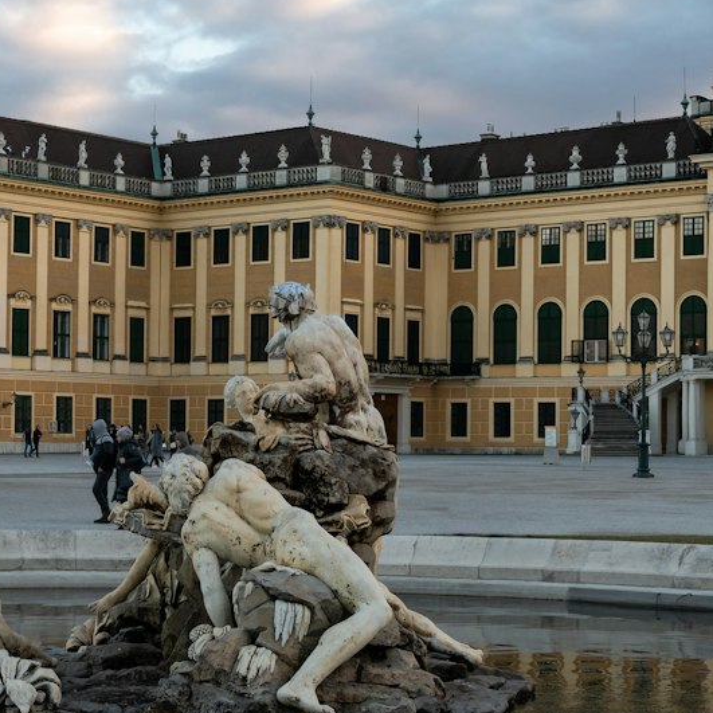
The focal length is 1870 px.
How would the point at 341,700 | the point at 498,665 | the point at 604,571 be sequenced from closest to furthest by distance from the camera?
the point at 341,700, the point at 498,665, the point at 604,571

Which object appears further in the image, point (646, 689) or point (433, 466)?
point (433, 466)

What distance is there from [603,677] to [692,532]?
36.6 feet

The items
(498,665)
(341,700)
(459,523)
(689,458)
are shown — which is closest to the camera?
(341,700)

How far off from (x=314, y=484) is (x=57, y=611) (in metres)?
4.64

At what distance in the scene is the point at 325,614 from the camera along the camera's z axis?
1009 centimetres

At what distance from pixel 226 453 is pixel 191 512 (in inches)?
33.9

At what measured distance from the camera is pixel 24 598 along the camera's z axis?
638 inches

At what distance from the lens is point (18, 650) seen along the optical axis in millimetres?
10726

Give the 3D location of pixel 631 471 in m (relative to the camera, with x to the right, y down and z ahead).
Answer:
(7.33, 3.08, 49.89)

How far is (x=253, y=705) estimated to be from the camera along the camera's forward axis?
9.73 m

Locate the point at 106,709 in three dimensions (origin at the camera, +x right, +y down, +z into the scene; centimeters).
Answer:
(-139, 197, 1035)

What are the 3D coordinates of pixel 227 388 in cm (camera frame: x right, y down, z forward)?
(-81, 20, 1163)

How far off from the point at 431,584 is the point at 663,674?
5.28 meters

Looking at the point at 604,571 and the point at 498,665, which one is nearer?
the point at 498,665

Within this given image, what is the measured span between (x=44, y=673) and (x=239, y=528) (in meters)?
1.35

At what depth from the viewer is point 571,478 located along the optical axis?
44744 millimetres

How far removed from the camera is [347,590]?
33.5ft

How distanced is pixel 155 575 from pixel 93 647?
605 millimetres

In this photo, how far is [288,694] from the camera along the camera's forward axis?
9715 mm

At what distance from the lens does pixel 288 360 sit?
1161 cm

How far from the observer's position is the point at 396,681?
10314 mm

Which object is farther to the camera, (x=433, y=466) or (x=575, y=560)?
(x=433, y=466)
